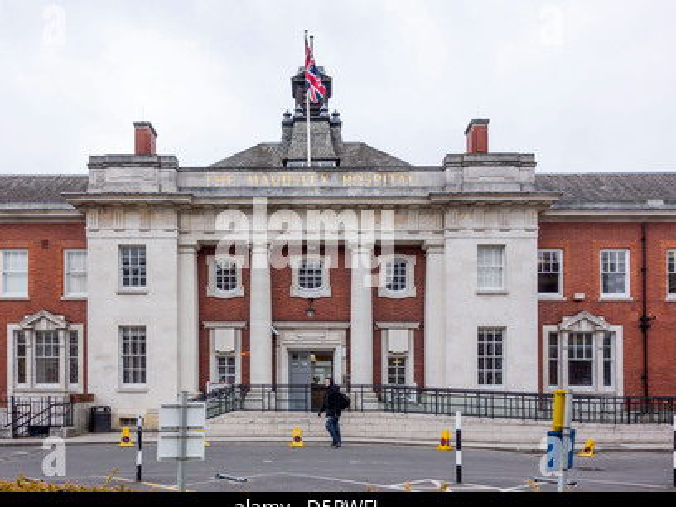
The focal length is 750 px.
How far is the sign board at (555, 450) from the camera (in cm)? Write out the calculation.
Opposite edges: (555, 430), (555, 471)
True size ≈ 38.2 cm
Apparent size = 471 − 430 = 41 px
Depth = focal length × true size ÷ apparent size = 750 × 38.2 ÷ 41 = 698.8 cm
